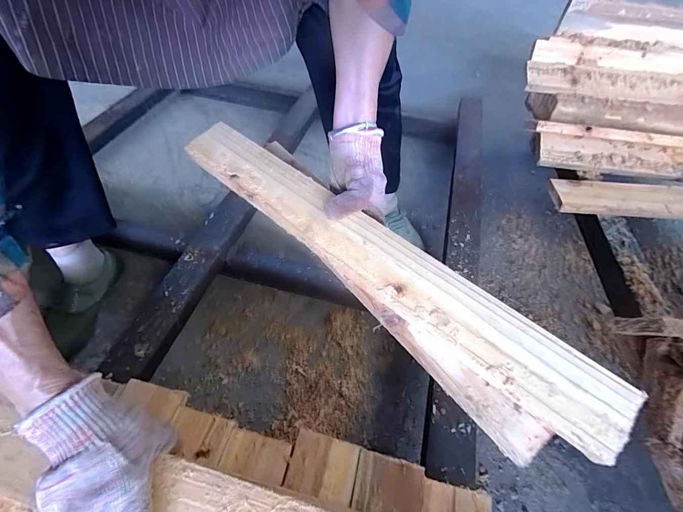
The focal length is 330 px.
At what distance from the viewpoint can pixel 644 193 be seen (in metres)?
0.618

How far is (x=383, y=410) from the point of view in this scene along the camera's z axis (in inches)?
21.25

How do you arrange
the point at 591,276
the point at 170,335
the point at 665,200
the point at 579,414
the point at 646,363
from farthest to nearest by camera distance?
the point at 591,276 > the point at 665,200 > the point at 170,335 > the point at 646,363 > the point at 579,414

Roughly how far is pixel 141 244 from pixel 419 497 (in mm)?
682

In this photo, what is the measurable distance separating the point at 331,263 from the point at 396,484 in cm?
24.6

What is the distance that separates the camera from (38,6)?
0.334 m

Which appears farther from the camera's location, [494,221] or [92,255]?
[494,221]

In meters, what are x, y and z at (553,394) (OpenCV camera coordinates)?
(0.187, 0.122, 0.291)

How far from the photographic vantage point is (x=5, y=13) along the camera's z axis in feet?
1.052

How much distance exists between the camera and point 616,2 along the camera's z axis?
2.358 ft

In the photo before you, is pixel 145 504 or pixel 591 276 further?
pixel 591 276

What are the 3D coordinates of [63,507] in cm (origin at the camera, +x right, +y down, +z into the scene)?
(-22.9, 20.7, 27.3)

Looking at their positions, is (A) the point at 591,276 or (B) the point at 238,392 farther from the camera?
(A) the point at 591,276

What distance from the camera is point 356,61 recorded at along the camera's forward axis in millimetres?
367

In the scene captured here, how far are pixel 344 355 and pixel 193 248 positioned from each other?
0.337 metres

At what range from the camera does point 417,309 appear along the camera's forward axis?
1.108ft

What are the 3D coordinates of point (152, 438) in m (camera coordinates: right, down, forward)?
(-0.178, 0.173, 0.312)

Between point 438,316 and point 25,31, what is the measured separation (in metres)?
0.505

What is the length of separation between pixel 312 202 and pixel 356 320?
0.296m

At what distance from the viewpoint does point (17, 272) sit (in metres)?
0.265

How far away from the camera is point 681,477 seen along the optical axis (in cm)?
34.2

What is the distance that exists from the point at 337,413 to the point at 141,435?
30.1cm

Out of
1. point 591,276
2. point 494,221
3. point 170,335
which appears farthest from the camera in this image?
point 494,221
